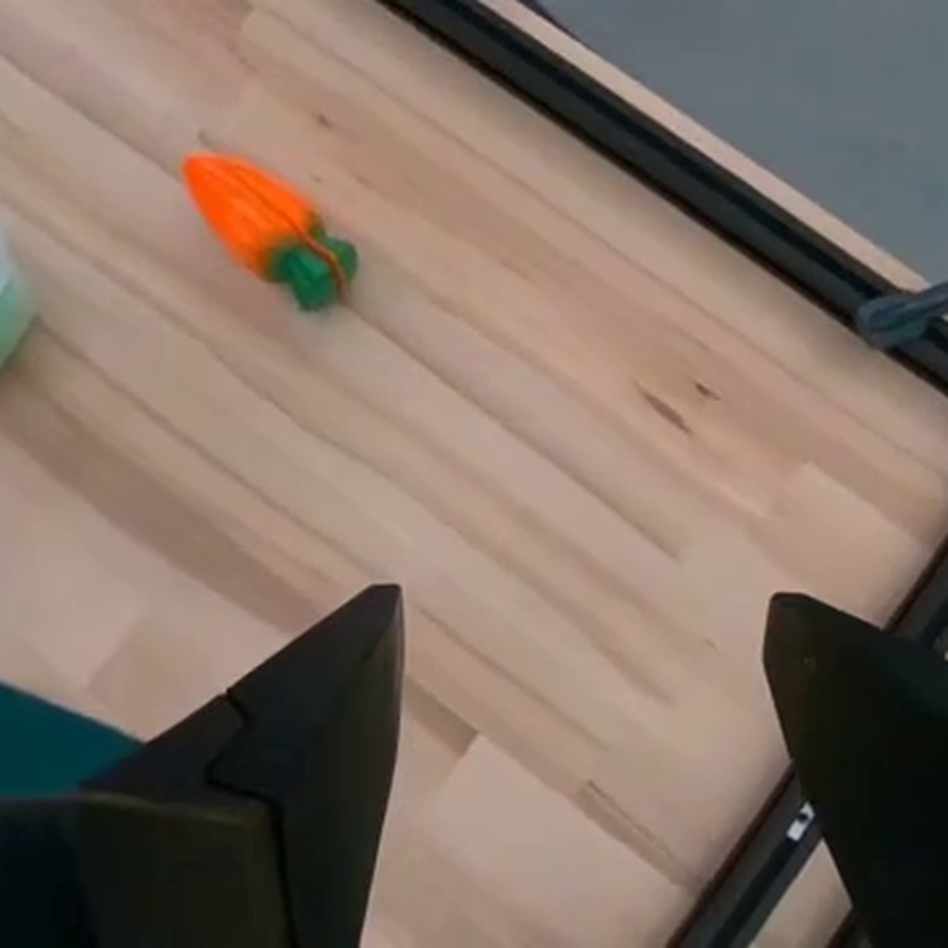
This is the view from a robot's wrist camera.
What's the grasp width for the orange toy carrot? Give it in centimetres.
about 3.9 centimeters

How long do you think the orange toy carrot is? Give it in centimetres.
about 8.9 centimeters

